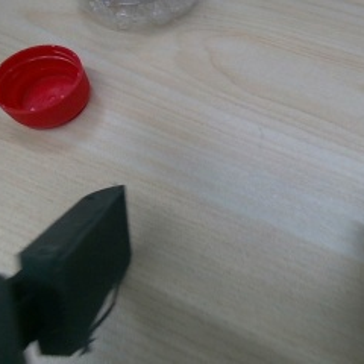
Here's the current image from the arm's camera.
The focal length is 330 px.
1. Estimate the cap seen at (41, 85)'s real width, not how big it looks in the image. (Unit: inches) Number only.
1.3
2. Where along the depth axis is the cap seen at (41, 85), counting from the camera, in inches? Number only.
5.1
